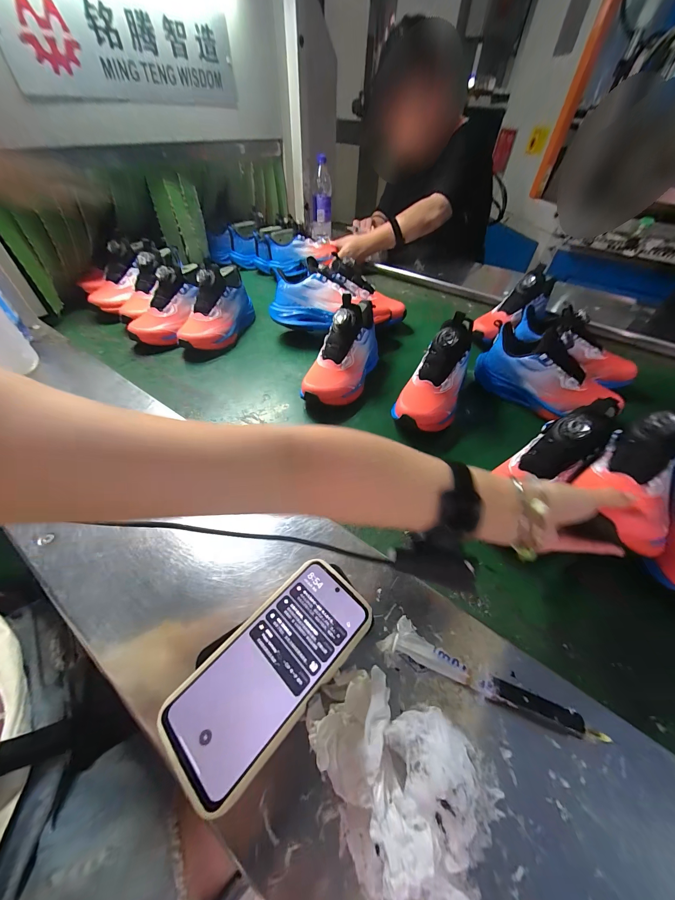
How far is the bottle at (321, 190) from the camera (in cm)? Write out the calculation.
Edge pixels: (324, 154), (321, 238)
True size: about 28.2 cm
Size in the image = sqrt((324 - 321)^2 + (238 - 154)^2) = 84 px
Focal length: about 300 px
Distance from the camera = focal length * true size / size in the image = 300 * 28.2 / 84 = 100.7 cm
